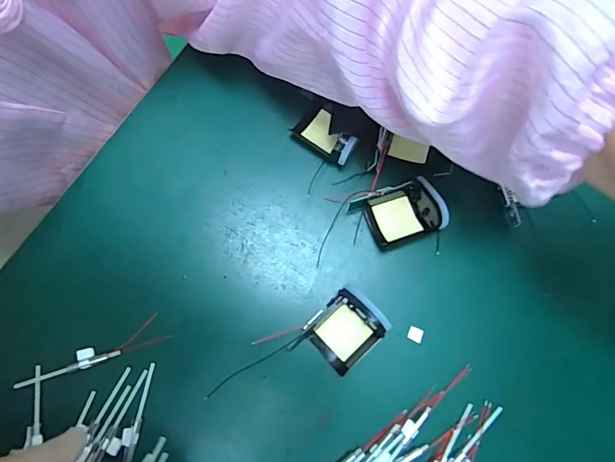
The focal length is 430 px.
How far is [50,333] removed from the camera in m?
0.26

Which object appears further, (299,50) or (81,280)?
(81,280)

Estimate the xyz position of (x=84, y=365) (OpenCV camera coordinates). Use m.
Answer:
(-0.130, 0.079, 0.249)

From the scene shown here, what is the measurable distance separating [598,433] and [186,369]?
9.55 inches

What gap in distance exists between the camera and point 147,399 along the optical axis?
0.814 ft

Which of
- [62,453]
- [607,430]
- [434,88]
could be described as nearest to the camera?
[434,88]

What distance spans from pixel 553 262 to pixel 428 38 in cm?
17.1

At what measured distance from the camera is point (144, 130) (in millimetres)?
283

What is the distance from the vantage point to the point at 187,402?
0.25 metres

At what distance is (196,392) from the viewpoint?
0.25 meters

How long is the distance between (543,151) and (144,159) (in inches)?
9.06

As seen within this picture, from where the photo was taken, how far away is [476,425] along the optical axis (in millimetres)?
248

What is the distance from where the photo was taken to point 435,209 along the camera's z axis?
10.17 inches

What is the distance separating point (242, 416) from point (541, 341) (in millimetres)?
190

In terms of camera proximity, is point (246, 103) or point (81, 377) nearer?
point (81, 377)

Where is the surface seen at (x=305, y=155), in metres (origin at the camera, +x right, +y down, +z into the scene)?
(-0.001, -0.050, 0.283)

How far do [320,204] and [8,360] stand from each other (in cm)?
20.8

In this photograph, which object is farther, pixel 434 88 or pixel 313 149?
pixel 313 149

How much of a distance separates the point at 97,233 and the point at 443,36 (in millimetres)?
228

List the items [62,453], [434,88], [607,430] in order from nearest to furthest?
[434,88] → [62,453] → [607,430]

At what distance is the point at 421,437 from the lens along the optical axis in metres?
0.24

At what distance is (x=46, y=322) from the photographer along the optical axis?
0.26m

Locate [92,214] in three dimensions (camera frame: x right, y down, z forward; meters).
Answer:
(-0.137, -0.011, 0.270)
